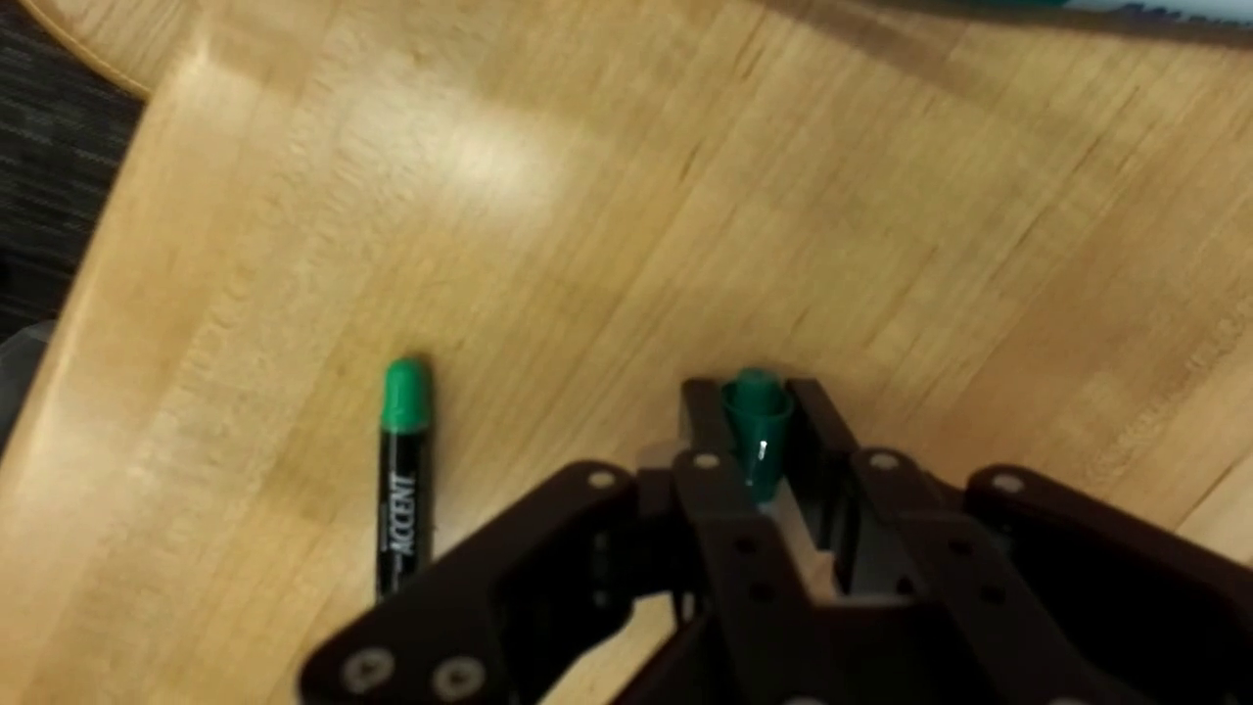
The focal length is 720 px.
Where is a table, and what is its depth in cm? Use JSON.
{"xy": [587, 197], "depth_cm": 15.7}
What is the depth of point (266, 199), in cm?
15.3
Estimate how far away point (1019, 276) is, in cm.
16.8
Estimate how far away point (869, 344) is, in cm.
17.2
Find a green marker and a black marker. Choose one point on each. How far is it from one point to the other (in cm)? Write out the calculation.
Green marker: at (760, 436), depth ≈ 15.3 cm
Black marker: at (403, 490), depth ≈ 16.5 cm
Difference in the image plane ≈ 8.1 cm
Depth difference = 16.5 − 15.3 = 1.2 cm
Total distance = √(difference in the image plane² + depth difference²) = √(8.1² + 1.2²) = 8.2 cm
